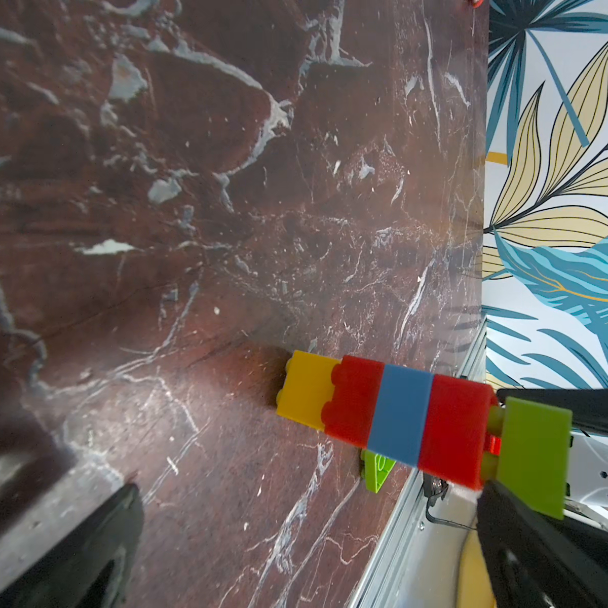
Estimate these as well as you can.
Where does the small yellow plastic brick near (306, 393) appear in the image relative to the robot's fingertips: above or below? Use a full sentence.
The small yellow plastic brick near (306, 393) appears above the robot's fingertips in the image.
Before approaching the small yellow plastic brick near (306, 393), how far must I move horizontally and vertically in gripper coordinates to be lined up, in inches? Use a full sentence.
To center the small yellow plastic brick near (306, 393) on the tool axis, the gripper moves 0.1 in to the left and 0.9 in down.
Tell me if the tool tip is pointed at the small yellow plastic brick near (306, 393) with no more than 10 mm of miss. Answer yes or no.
No.
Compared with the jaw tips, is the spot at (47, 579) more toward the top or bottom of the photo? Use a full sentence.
The spot at (47, 579) is closer to the bottom edge than the jaw tips.
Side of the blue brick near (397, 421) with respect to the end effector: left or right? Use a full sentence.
Measured against the claw, the blue brick near (397, 421) lies right.
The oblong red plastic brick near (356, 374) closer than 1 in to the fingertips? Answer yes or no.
No.
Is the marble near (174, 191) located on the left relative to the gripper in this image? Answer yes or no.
Yes.
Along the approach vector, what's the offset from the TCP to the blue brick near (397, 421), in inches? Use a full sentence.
In the pointing direction, the distance still to close between the jaws and the blue brick near (397, 421) is 1.4 in.
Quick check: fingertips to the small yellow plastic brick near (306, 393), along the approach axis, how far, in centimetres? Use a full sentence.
Ignoring sideways offset, the small yellow plastic brick near (306, 393) is ahead of the fingertips along the approach axis by 6.6 cm.
